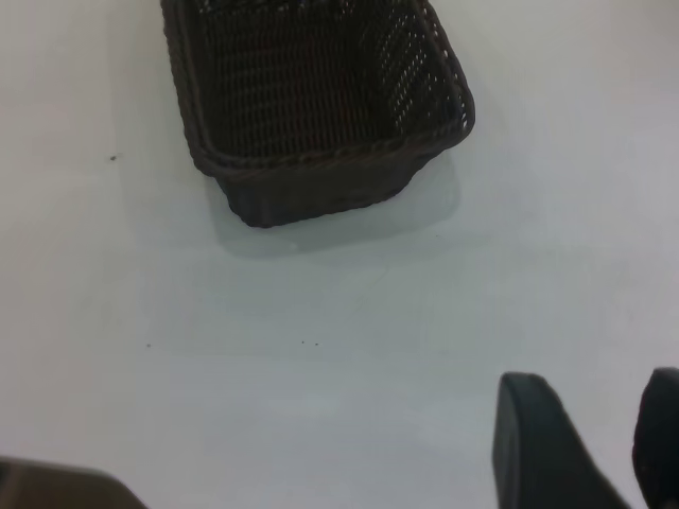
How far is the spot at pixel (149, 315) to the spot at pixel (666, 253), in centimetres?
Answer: 40 cm
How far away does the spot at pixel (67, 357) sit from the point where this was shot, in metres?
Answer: 0.45 m
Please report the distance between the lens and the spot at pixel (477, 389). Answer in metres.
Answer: 0.45 m
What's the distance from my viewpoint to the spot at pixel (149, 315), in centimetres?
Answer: 47 cm
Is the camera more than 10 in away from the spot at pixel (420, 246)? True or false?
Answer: true
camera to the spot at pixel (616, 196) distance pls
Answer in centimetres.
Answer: 54 cm
